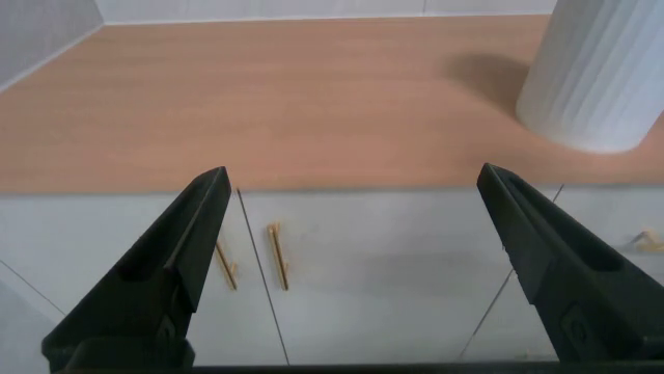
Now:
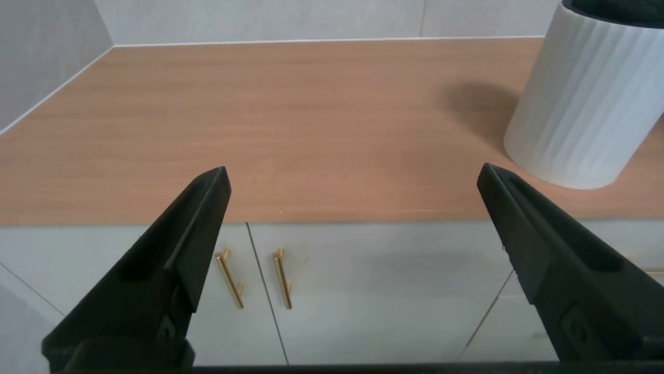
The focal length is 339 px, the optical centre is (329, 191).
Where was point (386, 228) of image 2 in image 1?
[390, 196]
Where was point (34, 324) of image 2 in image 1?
[17, 308]
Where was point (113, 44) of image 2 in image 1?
[103, 21]
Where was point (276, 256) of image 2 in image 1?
[271, 229]
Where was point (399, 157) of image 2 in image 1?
[404, 123]
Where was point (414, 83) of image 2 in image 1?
[418, 55]
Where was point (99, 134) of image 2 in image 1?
[83, 104]
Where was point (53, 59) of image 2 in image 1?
[38, 31]
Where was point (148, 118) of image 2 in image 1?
[137, 89]
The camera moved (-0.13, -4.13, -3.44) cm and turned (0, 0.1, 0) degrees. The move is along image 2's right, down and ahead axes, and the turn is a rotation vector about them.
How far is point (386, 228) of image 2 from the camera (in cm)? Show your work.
In image 1: (390, 196)
Lens distortion: small
Without the rotation = (390, 196) rotated by (0, -0.1, 0) degrees = (389, 196)
Shift in y = 196 − 228 = -32 px
Pixels from centre = 196 − 191 = 5 px
Depth = (focal length × move down − pixels from centre × move ahead) / shift = (339 × (-4.13) − 5 × (-3.44)) / (-32) = (-1400.07 − (-17.2)) / (-32) = -1382.87 / (-32) = 43.2 cm
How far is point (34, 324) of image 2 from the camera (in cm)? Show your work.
In image 1: (17, 308)
Lens distortion: small
Without the rotation = (17, 308) rotated by (0, -0.1, 0) degrees = (16, 308)
Shift in x = 16 − 34 = -18 px
Pixels from centre = 16 − 329 = -313 px
Depth = (focal length × move right − pixels from centre × move ahead) / shift = (339 × (-0.13) − (-313) × (-3.44)) / (-18) = (-44.07 − 1076.72) / (-18) = -1120.79 / (-18) = 62.3 cm
